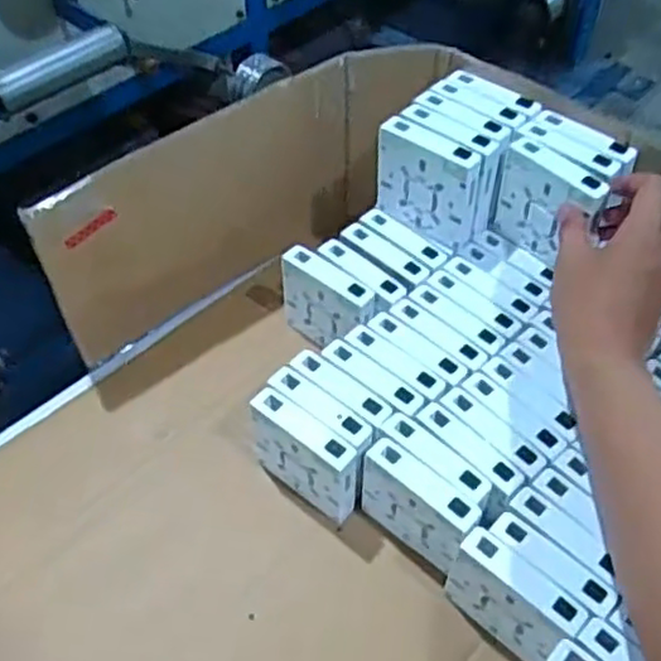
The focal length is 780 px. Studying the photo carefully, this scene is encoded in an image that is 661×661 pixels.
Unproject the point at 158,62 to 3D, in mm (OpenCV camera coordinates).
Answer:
(-309, -481, 1424)

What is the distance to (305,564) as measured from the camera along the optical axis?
1.920 ft

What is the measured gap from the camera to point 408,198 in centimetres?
65.2

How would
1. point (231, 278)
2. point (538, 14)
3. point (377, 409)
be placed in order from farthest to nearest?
point (538, 14)
point (231, 278)
point (377, 409)

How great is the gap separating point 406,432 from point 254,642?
19.0 cm

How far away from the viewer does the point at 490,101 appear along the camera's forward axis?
0.638 m

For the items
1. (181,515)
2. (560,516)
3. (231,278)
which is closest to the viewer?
(560,516)

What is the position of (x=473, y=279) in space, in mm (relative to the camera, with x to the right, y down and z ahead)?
(117, -42, 636)

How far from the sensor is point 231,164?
0.662m

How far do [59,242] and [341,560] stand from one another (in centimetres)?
31.4

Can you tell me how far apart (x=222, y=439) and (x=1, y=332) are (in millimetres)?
969

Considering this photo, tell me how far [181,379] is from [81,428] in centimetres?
9.1

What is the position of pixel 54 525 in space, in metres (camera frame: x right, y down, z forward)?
(-0.210, 0.149, 0.603)

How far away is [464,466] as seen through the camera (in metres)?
0.528

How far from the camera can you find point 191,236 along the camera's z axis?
684mm

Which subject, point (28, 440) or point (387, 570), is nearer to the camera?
point (387, 570)

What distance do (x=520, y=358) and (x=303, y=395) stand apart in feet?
0.540

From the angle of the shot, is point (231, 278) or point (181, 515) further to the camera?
point (231, 278)

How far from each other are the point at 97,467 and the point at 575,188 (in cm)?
42.7

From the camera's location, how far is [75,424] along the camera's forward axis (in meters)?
0.645

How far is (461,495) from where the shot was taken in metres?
0.514

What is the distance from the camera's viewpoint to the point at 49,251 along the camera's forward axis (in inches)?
23.00

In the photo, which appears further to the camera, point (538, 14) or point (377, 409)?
point (538, 14)
